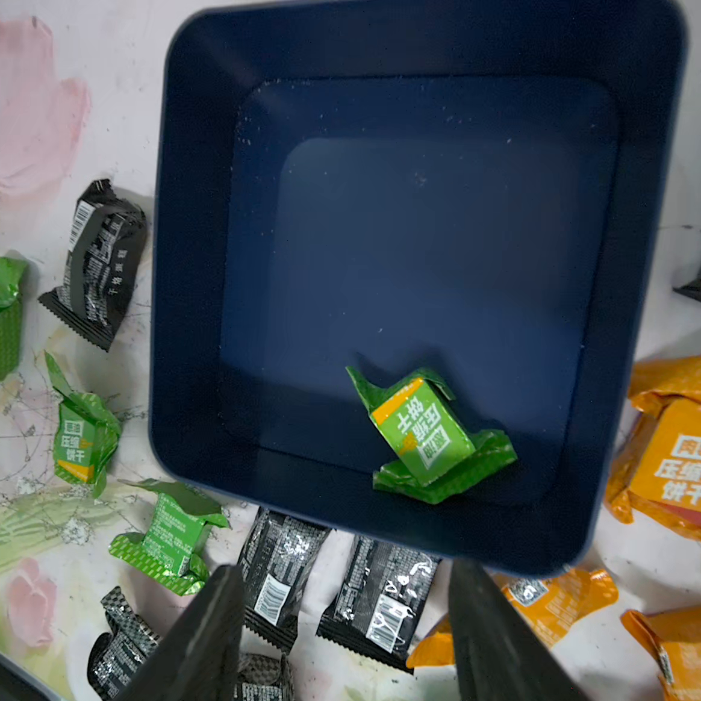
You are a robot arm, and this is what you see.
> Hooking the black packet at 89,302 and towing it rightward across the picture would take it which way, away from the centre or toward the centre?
Toward the centre
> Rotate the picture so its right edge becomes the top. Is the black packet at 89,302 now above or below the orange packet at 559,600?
Below
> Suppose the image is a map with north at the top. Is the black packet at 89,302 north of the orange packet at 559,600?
Yes
